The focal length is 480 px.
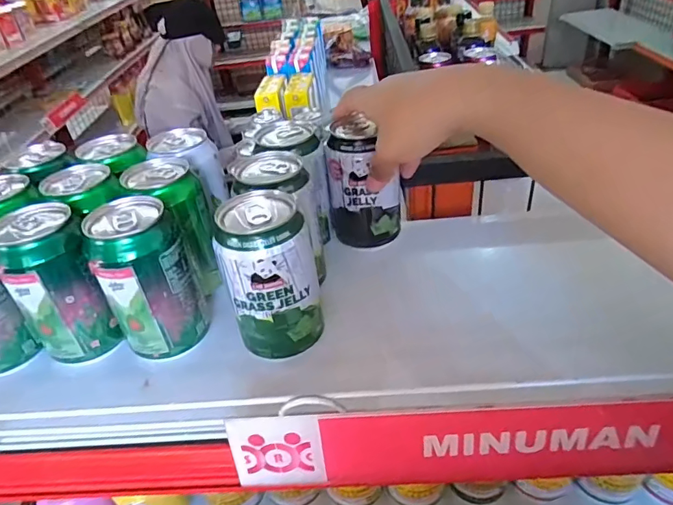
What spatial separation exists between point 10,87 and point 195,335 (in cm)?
201.6

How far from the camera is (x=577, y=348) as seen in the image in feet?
1.178

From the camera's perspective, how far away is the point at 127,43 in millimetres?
2326

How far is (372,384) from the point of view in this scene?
338mm

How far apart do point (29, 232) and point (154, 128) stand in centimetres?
157.2

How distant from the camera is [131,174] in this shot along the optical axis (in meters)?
0.377

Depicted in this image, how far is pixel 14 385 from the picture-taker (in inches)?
14.43

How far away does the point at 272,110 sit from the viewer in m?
0.739

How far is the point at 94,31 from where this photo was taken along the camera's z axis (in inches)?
96.39

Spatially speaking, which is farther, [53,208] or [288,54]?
[288,54]

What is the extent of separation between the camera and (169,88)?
1.699 m

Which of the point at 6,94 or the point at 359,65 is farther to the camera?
the point at 6,94

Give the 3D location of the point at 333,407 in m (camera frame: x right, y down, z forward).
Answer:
(-0.002, 0.092, 0.278)

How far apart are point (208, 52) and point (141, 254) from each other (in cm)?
154.7

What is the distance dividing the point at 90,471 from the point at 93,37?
2686 mm

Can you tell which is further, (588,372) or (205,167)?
(205,167)

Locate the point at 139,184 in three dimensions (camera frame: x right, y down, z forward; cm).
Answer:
(-15.3, -5.3, 37.1)

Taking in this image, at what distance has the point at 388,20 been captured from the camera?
45.10 inches

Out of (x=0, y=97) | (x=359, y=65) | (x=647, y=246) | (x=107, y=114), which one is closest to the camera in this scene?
(x=647, y=246)

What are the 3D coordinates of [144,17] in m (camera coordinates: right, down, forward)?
(-0.987, -1.202, 2.474)

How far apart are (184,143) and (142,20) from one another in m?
2.457

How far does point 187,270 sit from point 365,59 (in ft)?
3.168

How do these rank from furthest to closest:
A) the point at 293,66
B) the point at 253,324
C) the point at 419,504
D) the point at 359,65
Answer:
the point at 359,65, the point at 293,66, the point at 419,504, the point at 253,324
